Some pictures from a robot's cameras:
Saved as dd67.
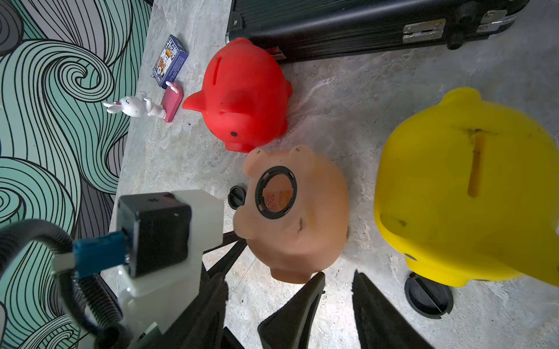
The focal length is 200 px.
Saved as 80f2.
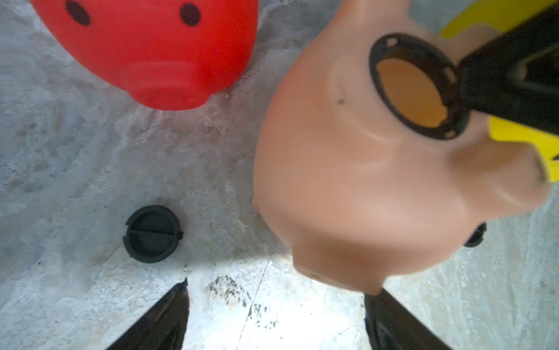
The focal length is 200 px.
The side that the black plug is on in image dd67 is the right.
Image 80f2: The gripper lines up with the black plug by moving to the left.
